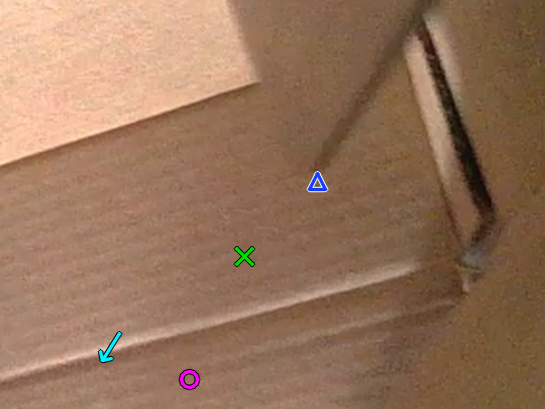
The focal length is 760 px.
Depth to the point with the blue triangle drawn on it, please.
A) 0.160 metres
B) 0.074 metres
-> A
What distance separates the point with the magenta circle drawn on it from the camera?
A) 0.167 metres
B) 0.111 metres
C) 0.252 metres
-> A
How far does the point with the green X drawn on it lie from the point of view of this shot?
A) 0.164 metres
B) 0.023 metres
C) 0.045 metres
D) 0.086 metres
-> A
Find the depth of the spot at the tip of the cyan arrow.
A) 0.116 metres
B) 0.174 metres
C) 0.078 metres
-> B
